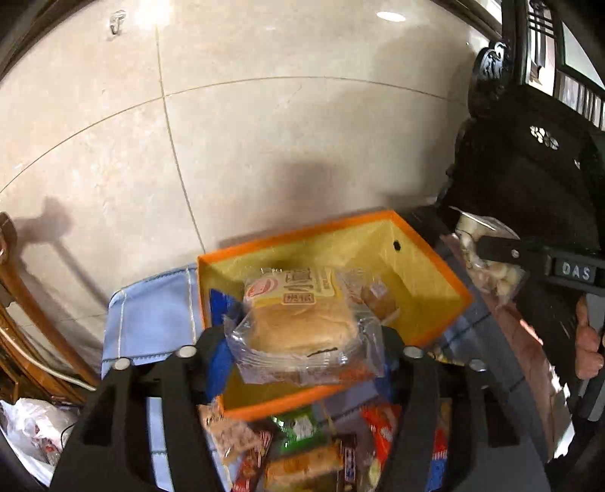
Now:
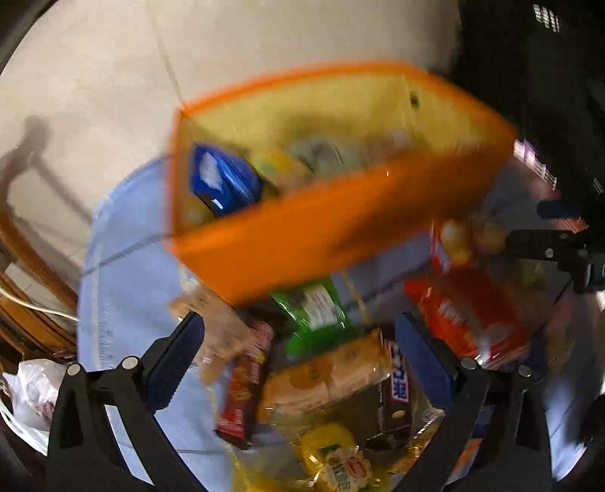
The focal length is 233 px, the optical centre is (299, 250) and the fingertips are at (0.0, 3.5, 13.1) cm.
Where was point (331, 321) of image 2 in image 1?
[309, 436]
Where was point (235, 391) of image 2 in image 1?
[245, 470]
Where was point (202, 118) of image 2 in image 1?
[218, 264]
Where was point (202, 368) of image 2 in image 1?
[223, 455]
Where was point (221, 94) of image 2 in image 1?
[234, 248]
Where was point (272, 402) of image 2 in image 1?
[271, 478]
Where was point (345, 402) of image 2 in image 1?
[315, 480]
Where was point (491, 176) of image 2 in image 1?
[452, 319]
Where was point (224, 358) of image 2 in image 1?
[238, 451]
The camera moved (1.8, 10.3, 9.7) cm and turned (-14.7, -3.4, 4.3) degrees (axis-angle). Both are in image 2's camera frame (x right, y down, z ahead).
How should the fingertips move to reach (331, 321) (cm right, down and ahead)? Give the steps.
Match in image 1: (309, 436)
Lens distortion: too large to triangulate
Depth ≈ 17.4 cm
Right of the camera ≈ 2.5 cm
Down from the camera ≈ 5.6 cm
Offset = (right, down, depth) − fingertips = (2.5, 5.6, 17.4) − (0.0, 3.5, 13.1) = (2.5, 2.1, 4.3) cm
If I closed now, would that point be between the fingertips? no
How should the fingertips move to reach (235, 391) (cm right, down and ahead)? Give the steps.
Match in image 1: (245, 470)
Lens distortion: too large to triangulate
Depth ≈ 13.5 cm
Right of the camera ≈ -4.4 cm
Down from the camera ≈ 9.8 cm
Offset = (right, down, depth) − fingertips = (-4.4, 9.8, 13.5) − (0.0, 3.5, 13.1) = (-4.4, 6.3, 0.4) cm
If I closed now, would that point be between the fingertips? no
